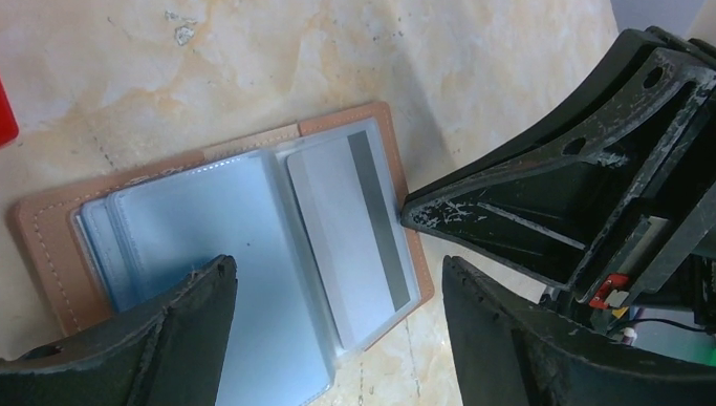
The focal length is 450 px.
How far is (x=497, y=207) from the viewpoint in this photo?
20.1 centimetres

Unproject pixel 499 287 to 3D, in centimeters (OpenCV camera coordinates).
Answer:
(3.6, 2.2, 11.6)

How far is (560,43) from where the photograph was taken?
0.384 m

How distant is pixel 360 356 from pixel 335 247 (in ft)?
0.180

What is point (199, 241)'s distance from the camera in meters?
0.153

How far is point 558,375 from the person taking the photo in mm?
71

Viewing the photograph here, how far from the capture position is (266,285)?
169mm

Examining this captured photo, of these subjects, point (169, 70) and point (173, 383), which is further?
point (169, 70)

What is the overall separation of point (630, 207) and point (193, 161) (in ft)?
0.537

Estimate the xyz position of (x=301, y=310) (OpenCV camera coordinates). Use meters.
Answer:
(-0.023, 0.043, 0.179)

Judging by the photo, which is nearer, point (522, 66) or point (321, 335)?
point (321, 335)

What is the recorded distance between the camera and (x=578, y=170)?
7.36 inches

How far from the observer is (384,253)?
0.216 meters

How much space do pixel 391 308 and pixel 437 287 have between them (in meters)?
0.043

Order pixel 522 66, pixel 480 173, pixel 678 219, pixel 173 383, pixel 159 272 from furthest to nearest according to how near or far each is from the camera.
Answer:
pixel 522 66 → pixel 480 173 → pixel 678 219 → pixel 159 272 → pixel 173 383

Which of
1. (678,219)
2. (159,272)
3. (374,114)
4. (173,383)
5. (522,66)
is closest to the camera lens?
(173,383)

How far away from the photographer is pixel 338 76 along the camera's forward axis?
0.685ft

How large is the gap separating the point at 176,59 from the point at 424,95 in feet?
0.455

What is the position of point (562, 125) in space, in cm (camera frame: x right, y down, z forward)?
(8.4, -3.2, 19.0)

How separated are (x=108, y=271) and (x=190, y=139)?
5.2cm

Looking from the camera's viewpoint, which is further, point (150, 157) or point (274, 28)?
point (274, 28)

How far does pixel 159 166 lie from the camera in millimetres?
150

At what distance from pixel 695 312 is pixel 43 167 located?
0.397 metres
